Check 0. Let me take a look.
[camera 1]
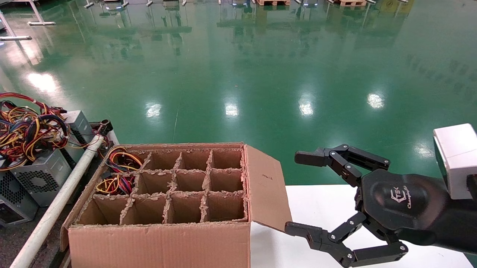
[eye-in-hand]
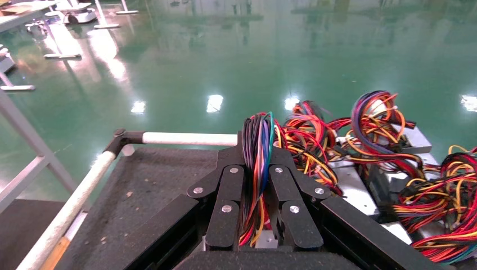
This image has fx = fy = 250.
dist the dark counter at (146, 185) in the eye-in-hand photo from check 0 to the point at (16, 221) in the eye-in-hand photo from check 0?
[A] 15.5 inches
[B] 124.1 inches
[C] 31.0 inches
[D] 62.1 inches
[C]
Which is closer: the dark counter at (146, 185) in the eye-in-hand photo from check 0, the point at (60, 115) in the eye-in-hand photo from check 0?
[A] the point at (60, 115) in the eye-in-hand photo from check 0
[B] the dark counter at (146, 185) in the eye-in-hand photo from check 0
[B]
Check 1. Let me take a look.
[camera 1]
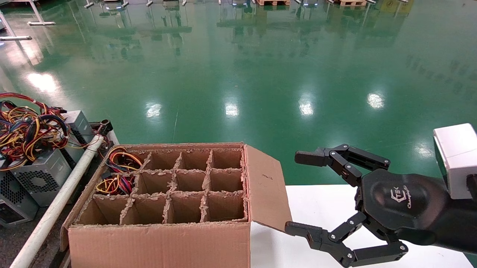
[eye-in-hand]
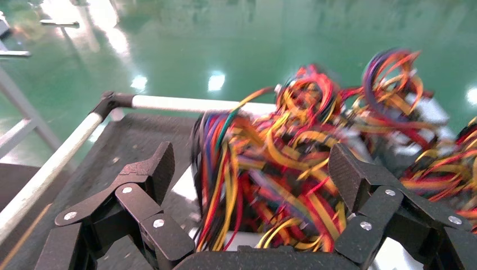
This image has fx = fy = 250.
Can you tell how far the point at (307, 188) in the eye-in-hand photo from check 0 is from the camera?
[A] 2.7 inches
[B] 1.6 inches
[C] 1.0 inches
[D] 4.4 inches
[D]
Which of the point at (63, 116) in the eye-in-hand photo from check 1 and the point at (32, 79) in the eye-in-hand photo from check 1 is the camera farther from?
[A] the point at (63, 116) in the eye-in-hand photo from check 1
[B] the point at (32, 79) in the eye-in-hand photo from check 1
[B]
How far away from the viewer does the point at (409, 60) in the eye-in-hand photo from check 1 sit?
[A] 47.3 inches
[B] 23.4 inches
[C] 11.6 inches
[C]
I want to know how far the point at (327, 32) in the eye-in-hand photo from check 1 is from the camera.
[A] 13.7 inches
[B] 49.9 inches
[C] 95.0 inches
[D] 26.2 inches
[C]
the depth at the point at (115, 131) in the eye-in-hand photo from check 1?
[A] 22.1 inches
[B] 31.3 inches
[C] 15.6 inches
[A]
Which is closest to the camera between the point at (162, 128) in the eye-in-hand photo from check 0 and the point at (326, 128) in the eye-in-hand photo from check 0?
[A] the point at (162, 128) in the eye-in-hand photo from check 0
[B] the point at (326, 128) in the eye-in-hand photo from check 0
[B]
